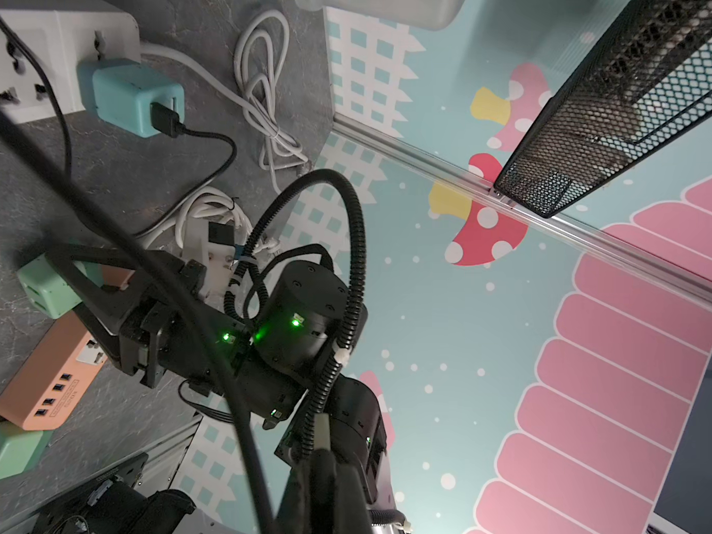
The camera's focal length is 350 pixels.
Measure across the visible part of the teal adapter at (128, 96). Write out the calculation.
Real size ≈ 4.3 cm
Edge pixels: (116, 125), (143, 63)
Size in pixels = √((143 − 116)² + (125 − 63)²) = 68 px
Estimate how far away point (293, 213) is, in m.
0.847
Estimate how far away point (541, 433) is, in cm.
73.3
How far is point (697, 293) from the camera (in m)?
0.722
